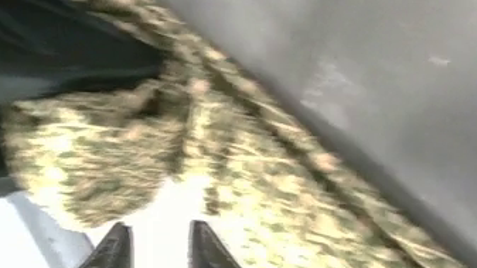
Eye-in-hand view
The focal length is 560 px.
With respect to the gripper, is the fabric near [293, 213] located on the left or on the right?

right

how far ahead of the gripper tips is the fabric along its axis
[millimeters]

roughly 8 mm

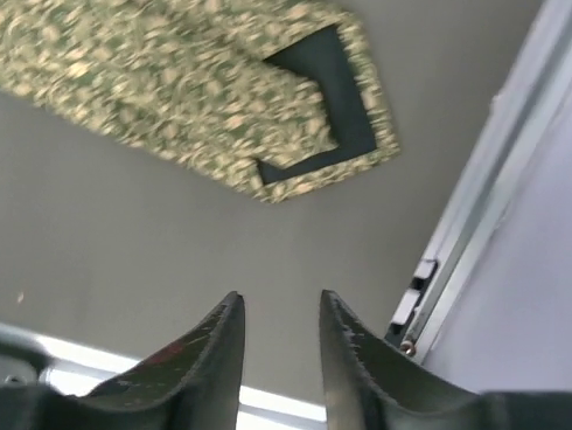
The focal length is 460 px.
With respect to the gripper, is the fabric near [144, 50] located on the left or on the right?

left

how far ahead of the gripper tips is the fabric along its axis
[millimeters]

roughly 75 mm

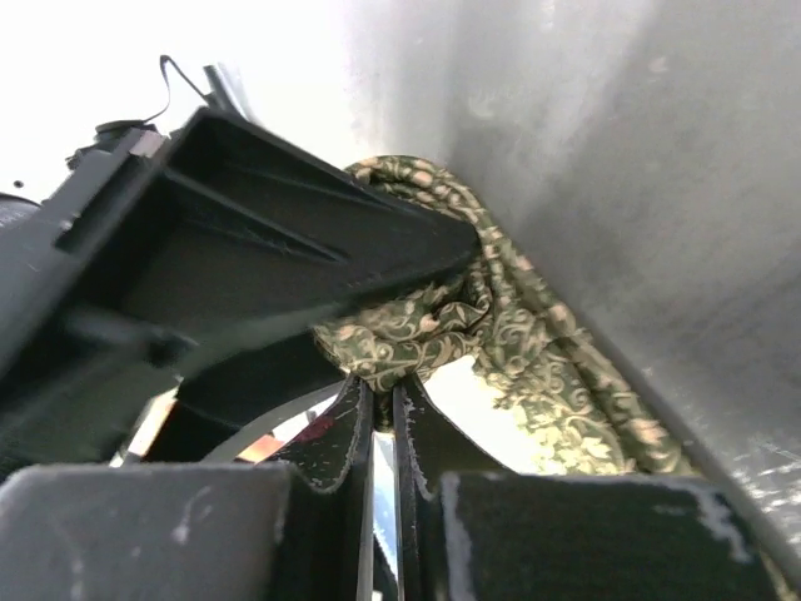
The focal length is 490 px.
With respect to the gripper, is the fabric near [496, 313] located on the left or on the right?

right

